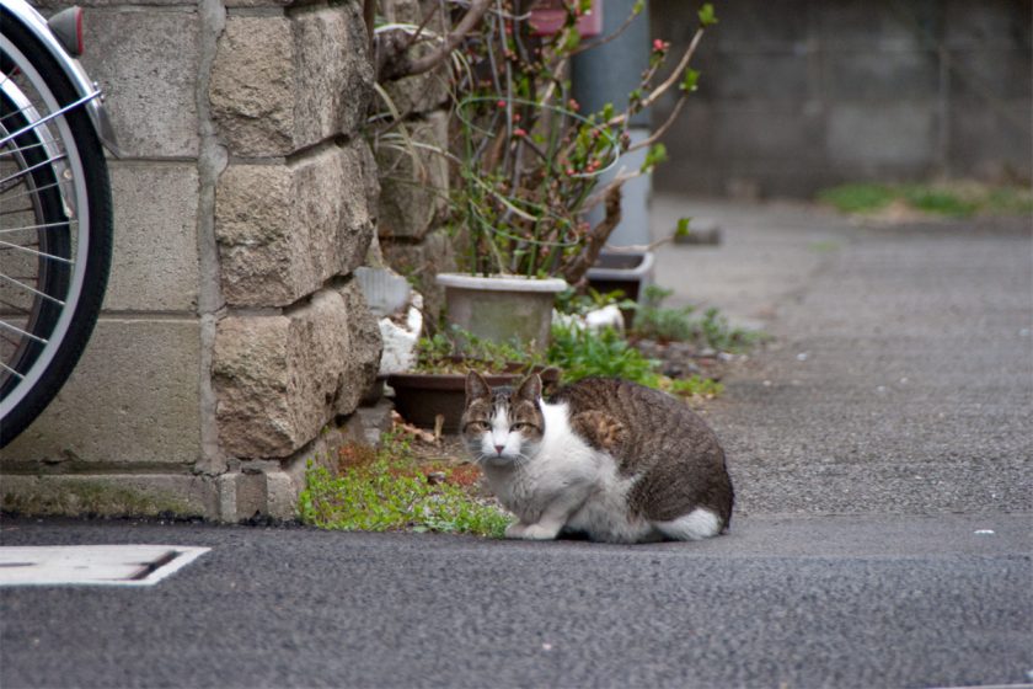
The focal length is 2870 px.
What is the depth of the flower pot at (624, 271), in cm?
1398.4
